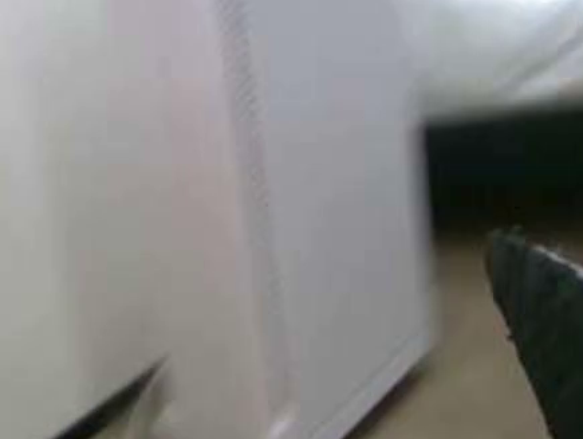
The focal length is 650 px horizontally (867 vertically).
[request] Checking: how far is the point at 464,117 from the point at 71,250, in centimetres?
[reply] roughly 112.8 centimetres
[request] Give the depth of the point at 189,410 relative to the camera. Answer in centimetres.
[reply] roughly 112.8 centimetres
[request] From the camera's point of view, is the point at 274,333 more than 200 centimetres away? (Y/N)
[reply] N
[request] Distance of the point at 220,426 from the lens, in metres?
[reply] roughly 1.091 metres
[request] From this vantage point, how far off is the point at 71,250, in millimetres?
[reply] roughly 1398 millimetres
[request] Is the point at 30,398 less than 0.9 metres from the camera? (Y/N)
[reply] N
